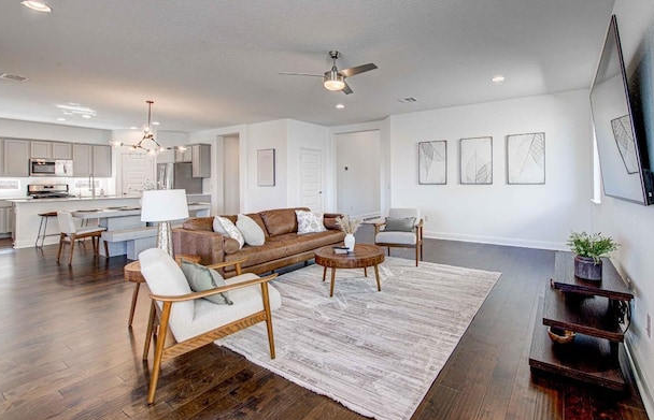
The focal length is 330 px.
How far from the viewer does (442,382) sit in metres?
2.04

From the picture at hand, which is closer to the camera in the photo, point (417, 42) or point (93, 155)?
point (417, 42)

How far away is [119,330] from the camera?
2832 mm

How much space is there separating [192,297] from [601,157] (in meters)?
3.48

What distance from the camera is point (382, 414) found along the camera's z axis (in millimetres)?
1756

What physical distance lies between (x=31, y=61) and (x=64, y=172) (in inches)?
217

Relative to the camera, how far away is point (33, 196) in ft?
26.8

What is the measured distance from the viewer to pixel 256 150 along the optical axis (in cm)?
865

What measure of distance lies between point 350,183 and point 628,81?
860 centimetres

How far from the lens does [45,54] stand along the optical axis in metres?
3.92

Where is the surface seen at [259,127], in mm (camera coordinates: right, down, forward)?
(-1727, -2131, 8533)

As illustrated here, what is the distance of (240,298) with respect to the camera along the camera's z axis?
2.32m

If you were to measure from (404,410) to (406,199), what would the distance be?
19.9 feet

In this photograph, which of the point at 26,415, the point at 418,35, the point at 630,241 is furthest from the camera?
the point at 418,35

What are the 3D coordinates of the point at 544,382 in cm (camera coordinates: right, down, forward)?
(135, 107, 202)

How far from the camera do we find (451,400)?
188 cm

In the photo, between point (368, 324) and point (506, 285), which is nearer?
point (368, 324)

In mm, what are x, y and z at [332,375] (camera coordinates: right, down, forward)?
(39, 1070, 2121)

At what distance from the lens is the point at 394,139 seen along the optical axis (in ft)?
24.9

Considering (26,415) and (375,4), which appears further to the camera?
(375,4)

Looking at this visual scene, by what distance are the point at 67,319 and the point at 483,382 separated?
138 inches

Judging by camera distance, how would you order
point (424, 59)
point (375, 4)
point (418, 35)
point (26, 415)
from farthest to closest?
point (424, 59)
point (418, 35)
point (375, 4)
point (26, 415)

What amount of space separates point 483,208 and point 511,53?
3.35m
